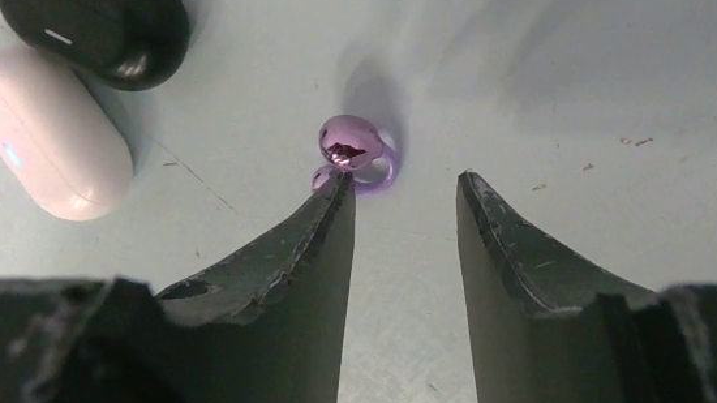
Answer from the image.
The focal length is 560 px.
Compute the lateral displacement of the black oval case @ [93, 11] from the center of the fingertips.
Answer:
left 0.093 metres
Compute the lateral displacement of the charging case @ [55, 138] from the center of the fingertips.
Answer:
left 0.115 metres
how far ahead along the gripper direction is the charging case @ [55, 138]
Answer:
0.029 metres
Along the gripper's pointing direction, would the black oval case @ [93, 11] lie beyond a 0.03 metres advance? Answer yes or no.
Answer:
yes
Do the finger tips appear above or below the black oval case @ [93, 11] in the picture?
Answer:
below
